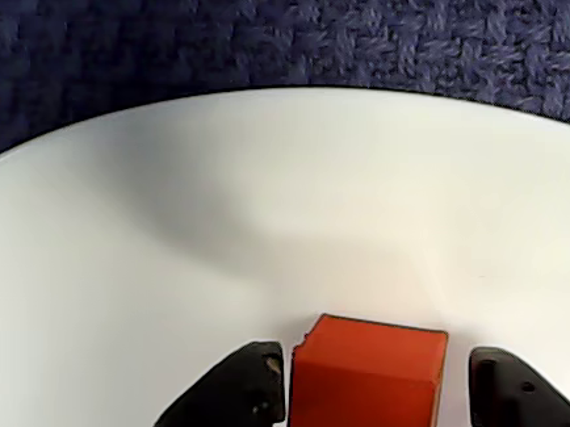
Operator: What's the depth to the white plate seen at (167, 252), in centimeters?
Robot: 12.6 centimeters
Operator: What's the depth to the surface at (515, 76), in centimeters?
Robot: 11.1 centimeters
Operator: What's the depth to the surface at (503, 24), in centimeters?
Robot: 10.9 centimeters
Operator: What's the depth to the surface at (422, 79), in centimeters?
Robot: 11.5 centimeters
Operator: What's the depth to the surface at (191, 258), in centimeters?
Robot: 12.6 centimeters
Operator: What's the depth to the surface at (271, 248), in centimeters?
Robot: 12.3 centimeters
